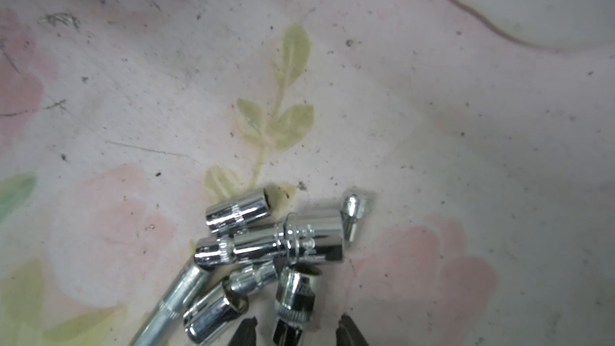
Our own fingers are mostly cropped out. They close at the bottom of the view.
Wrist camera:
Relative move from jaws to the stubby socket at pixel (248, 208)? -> 19 millimeters left, 40 millimeters up and 22 millimeters forward in the hand's frame.
